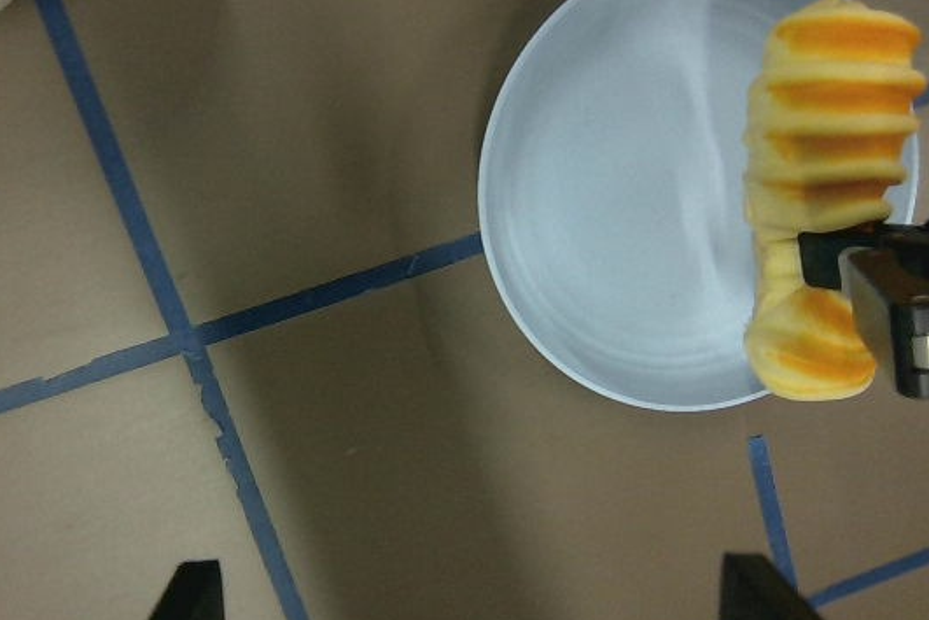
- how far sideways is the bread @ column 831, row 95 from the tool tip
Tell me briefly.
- 133 mm to the right, approximately.
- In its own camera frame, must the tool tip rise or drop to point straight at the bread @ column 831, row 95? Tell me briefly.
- Up, toward the bread @ column 831, row 95.
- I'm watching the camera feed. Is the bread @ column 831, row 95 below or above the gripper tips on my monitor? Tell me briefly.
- The bread @ column 831, row 95 appears above the gripper tips in the image.
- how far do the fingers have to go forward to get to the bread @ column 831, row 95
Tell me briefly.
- Something like 131 mm.
